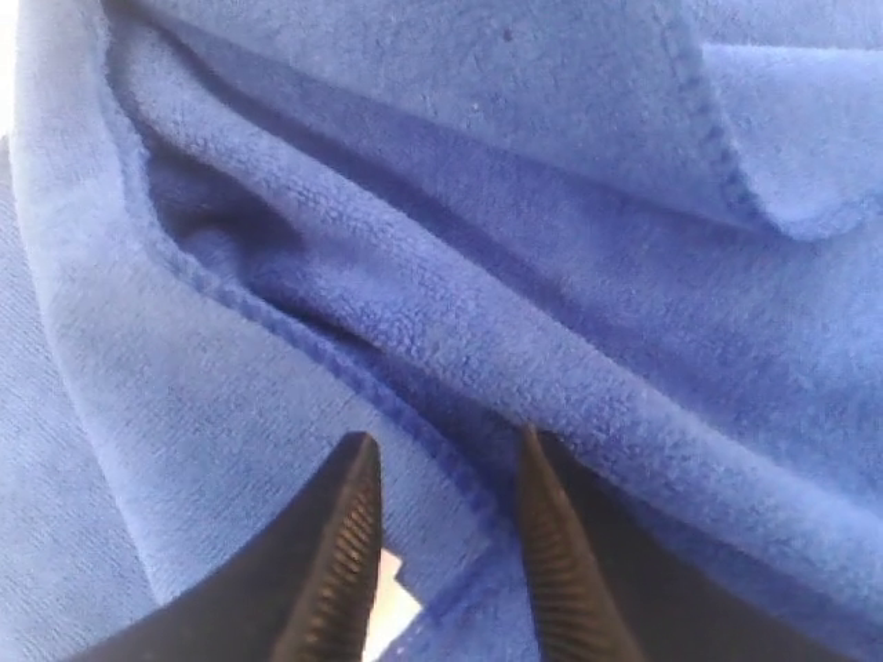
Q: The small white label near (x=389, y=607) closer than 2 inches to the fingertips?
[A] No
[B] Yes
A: B
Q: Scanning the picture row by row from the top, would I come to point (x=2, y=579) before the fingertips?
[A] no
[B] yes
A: A
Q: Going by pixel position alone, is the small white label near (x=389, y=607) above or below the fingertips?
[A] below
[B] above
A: A
